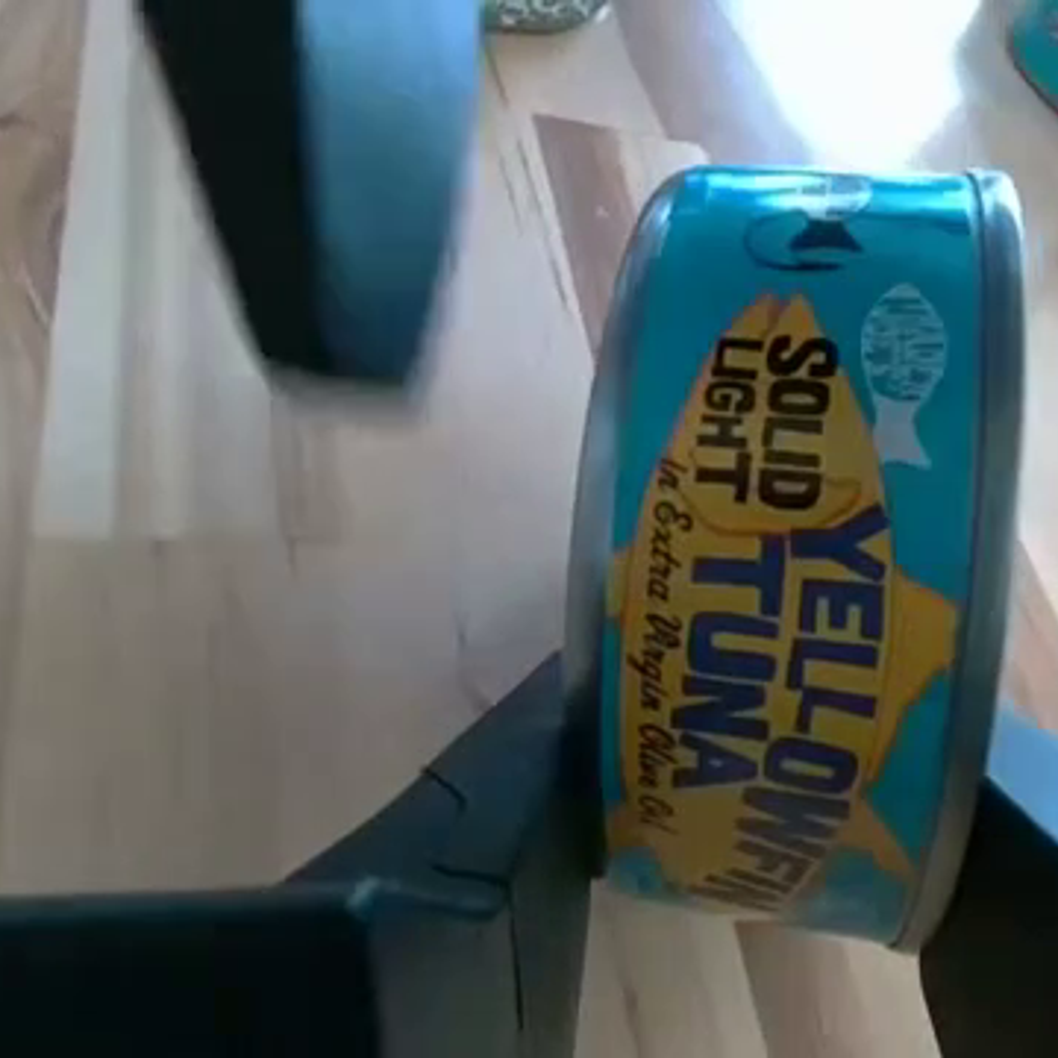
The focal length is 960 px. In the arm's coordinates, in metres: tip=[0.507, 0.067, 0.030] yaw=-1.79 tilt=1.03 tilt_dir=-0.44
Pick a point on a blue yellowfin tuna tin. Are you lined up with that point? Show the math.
Blue yellowfin tuna tin: pixel (797, 471)
Spot straight below the gripper: (747, 692)
Gap right in the picture ~ -0.015 m, after correcting for the viewing angle (in raw pixels, the point is right of the landing spot)
Gap up in the picture ~ -0.004 m
Picture right, in the arm's axes = (cos(yaw), sin(yaw)) = (cos(-1.79), sin(-1.79)) = (-0.217, -0.976)
Picture up, in the arm's axes = (-sin(yaw), cos(yaw)) = (0.976, -0.217)
Move = gap right * picture right + gap up * picture up = -0.015 * (-0.217, -0.976) + (-0.004) * (0.976, -0.217) = (-0.001, 0.016) m
Goal = tip + move = (0.507, 0.067) + (-0.001, 0.016) = (0.506, 0.083) m
Length of the move = sqrt((-0.001)**2 + 0.016**2) = 0.016 m
Lined up (within 0.02 m)? 0.016 < 0.02, so yes
